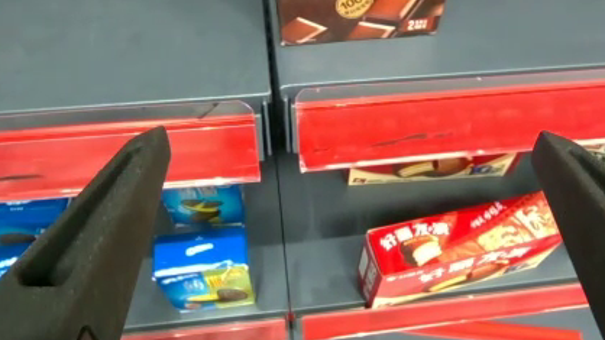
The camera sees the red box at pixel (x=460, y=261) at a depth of 55 centimetres.
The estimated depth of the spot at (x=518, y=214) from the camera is 57 centimetres.
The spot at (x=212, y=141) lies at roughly 27 centimetres from the camera.
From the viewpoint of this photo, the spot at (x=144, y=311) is 61 centimetres away.
